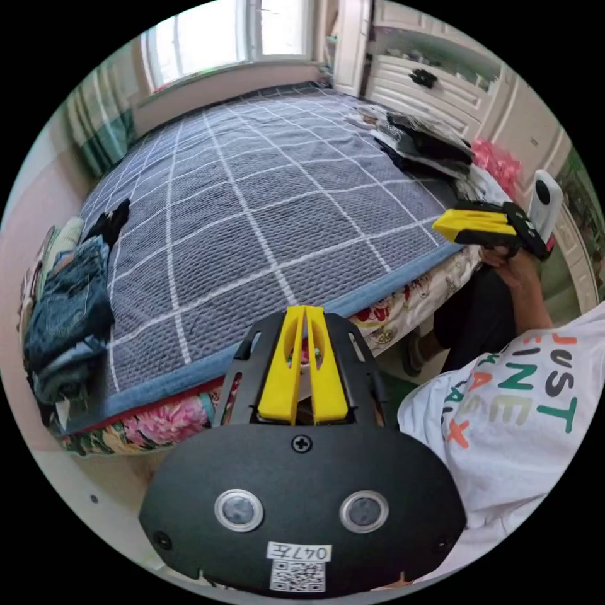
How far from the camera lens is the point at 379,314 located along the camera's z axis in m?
0.33

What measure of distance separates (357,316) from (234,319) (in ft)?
0.72

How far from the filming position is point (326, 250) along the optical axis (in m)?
0.36

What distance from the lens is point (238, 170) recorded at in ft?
1.53

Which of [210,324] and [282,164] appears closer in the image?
[210,324]

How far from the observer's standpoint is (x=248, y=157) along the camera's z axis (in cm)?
49.7

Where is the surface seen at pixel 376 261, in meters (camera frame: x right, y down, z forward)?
(0.153, -0.098, 0.354)

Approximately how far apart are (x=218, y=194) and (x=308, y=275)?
382 mm

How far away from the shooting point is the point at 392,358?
0.77 m

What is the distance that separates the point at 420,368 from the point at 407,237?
616 mm

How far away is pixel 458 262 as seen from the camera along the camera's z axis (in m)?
0.40

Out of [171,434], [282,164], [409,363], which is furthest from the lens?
[409,363]

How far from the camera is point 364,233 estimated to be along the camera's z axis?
0.38 metres

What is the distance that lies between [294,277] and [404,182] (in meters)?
0.58

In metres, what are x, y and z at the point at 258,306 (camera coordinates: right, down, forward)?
(-0.083, -0.001, 0.306)

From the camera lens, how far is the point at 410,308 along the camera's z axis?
0.35 m

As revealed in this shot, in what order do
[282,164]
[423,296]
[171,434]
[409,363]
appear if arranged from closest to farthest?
1. [171,434]
2. [423,296]
3. [282,164]
4. [409,363]

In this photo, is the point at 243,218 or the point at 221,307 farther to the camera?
the point at 243,218

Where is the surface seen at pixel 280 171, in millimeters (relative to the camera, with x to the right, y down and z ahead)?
(-77, -428, 463)

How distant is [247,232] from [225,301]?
0.17 m

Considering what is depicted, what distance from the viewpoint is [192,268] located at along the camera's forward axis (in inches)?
12.74

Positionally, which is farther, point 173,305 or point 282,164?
point 282,164

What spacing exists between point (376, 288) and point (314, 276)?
12.3 centimetres
